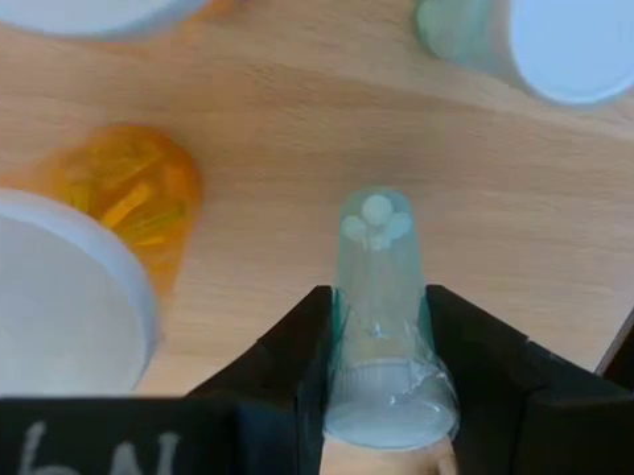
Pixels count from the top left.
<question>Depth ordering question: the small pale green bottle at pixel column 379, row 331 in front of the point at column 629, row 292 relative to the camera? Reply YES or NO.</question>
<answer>YES.</answer>
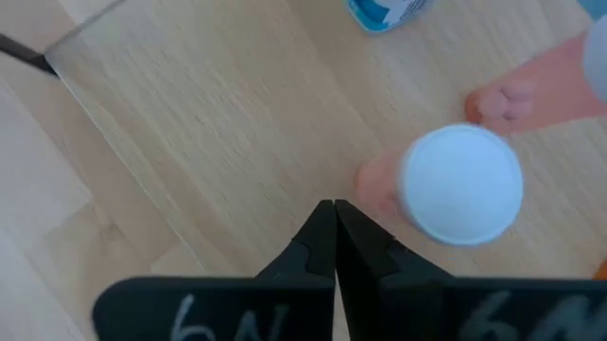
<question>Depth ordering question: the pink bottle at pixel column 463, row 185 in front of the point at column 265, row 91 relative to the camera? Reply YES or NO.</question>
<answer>YES.</answer>
